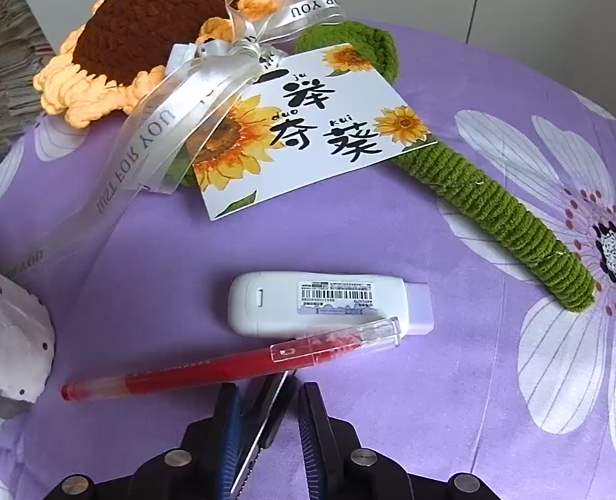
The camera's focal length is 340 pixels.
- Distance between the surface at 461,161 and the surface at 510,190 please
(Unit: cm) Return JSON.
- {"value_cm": 5.1}
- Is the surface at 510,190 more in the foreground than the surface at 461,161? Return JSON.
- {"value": false}
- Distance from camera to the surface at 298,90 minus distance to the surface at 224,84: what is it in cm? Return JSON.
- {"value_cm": 2.6}
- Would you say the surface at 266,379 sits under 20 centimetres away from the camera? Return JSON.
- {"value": true}
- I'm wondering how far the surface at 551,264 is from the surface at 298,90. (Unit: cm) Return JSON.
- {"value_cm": 14.9}
